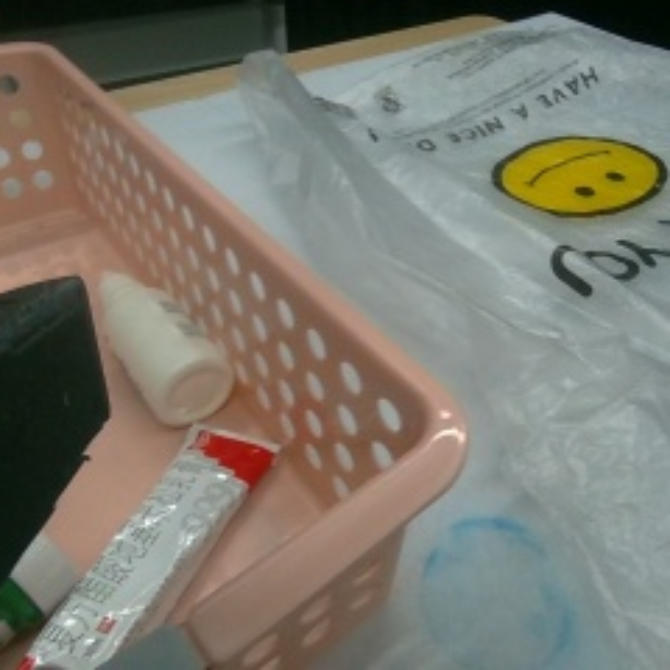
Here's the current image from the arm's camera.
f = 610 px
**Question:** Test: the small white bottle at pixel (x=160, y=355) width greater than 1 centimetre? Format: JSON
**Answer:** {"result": true}

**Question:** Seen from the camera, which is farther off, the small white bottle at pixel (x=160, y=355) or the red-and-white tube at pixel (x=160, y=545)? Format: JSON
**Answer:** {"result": "small white bottle"}

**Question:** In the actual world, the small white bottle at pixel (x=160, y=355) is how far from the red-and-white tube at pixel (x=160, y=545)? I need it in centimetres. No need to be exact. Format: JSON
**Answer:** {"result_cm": 6}

